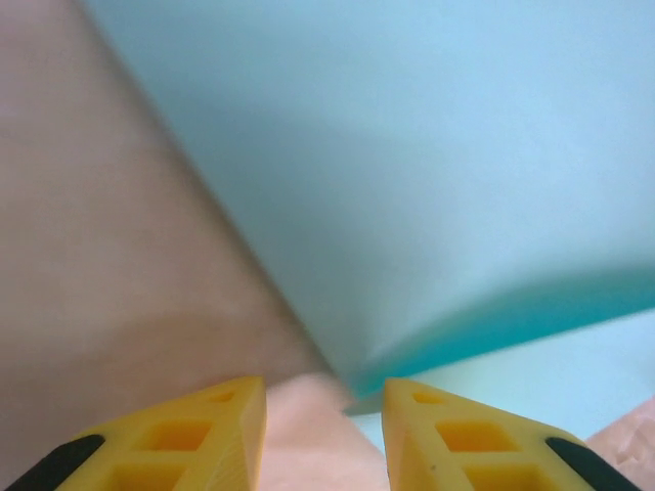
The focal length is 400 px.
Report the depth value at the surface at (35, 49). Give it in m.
About 0.061 m.

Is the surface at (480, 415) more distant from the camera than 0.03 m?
Yes.

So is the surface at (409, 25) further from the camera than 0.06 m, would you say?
Yes.

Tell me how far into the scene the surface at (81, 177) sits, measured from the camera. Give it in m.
About 0.068 m.

